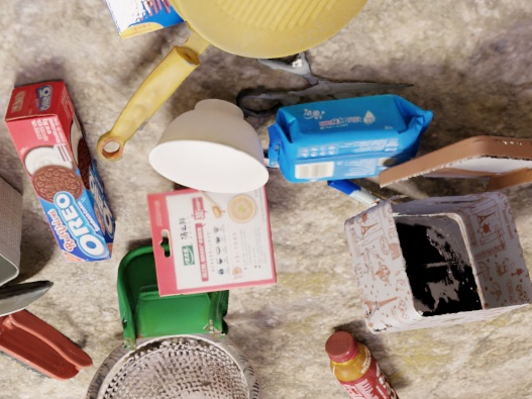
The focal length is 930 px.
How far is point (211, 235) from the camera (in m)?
0.977
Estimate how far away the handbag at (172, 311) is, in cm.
106.2
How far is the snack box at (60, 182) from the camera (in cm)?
96.5
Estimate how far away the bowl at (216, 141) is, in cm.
91.2
